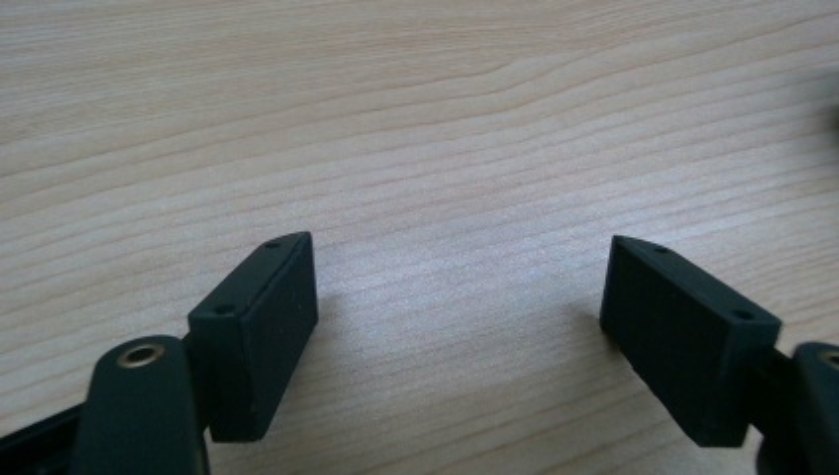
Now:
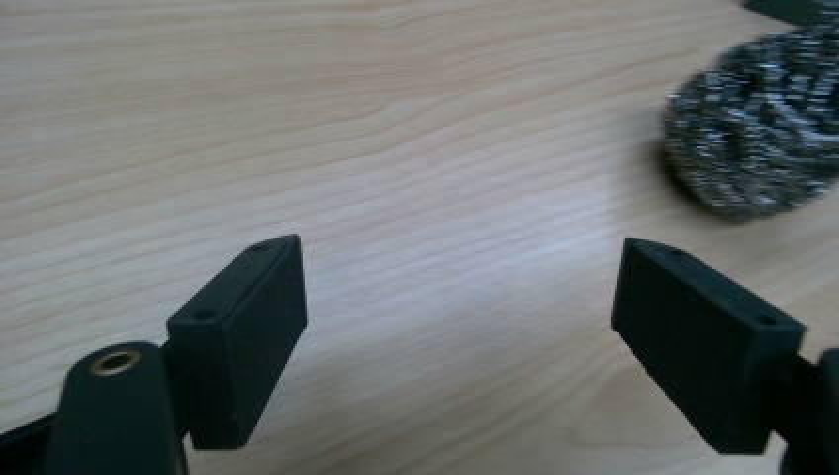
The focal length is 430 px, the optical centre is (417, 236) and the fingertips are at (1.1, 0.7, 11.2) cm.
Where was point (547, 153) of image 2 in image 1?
[701, 117]
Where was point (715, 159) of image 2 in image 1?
out of view
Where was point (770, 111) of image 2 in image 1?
out of view
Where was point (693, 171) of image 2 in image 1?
out of view
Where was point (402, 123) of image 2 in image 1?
[529, 81]
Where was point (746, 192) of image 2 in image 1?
out of view
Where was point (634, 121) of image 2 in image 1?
[810, 83]
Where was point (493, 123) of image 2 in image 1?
[635, 83]
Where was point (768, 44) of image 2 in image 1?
out of view
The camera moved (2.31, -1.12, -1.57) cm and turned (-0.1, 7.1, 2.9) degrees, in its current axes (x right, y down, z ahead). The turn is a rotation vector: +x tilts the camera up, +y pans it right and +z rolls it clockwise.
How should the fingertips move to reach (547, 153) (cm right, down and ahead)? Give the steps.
In image 1: (701, 117)
Lens distortion: small
Corrected for the turn = (701, 117) rotated by (0.1, -7.1, -2.9) degrees = (624, 112)
Disparity in x = 624 - 547 = 77 px
Pixels from centre = 624 - 417 = 207 px
Depth = (focal length · move right - pixels from centre · move ahead) / disparity = (430 · 2.31 - 207 · (-1.57)) / 77 = (993.3 - (-324.99)) / 77 = 1318.29 / 77 = 17.1 cm
Right of the camera = (x - centre x) · depth / focal length = (547 - 417) · 17.1 / 430 = 5.2 cm
Down from the camera = (y - centre y) · depth / focal length = (153 - 236) · 17.1 / 430 = -3.3 cm
Offset = (right, down, depth) - fingertips = (5.2, -3.3, 17.1) - (1.1, 0.7, 11.2) = (4.1, -4.0, 5.9) cm
Between the fingers? no
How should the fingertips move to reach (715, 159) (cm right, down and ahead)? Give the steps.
In image 1: out of view, so can't triangulate
Depth ≈ 14.2 cm
Right of the camera ≈ 10.0 cm
Down from the camera ≈ -2.6 cm
Offset = (right, down, depth) - fingertips = (10.0, -2.6, 14.2) - (1.1, 0.7, 11.2) = (8.9, -3.3, 3.0) cm
Between the fingers? no
